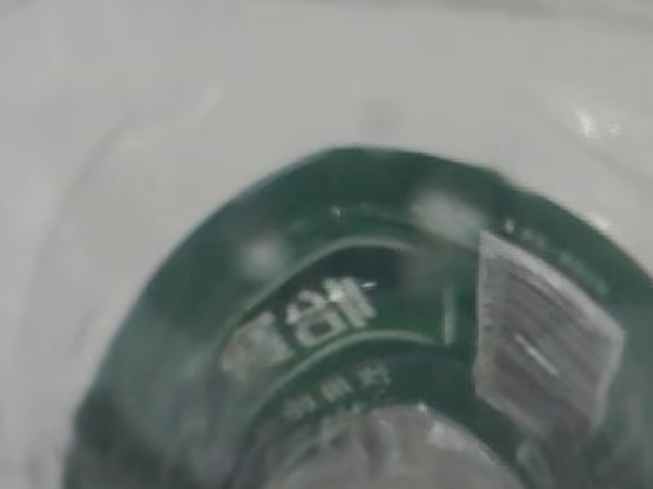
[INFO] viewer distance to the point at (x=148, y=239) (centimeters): 23.8
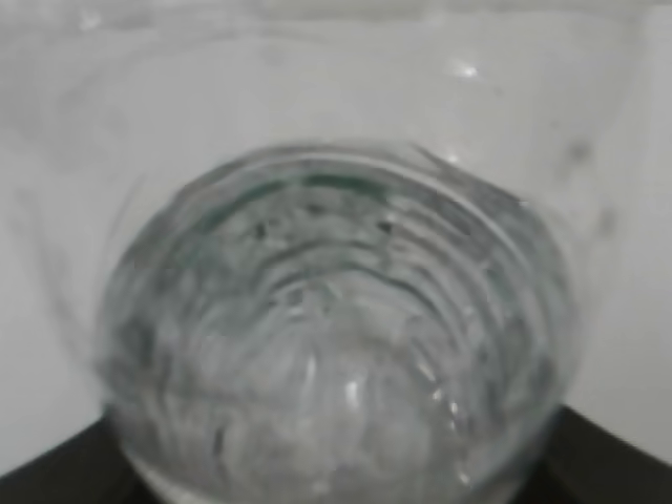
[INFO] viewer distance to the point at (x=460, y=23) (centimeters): 35.0
